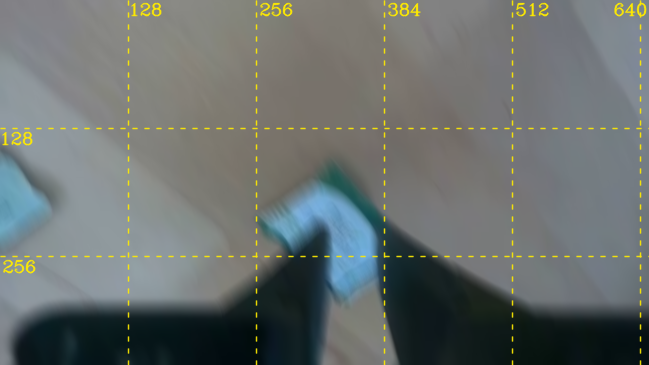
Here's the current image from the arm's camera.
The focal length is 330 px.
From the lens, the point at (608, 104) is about 12.7 cm away.
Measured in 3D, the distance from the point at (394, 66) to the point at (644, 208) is 12.0 cm.
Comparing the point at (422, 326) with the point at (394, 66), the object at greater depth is the point at (394, 66).
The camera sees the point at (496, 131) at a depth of 13.3 cm.
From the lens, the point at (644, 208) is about 13.6 cm away.
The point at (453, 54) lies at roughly 12.7 cm from the camera.
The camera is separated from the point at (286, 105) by 13.8 cm.
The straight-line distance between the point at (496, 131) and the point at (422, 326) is 9.8 cm.
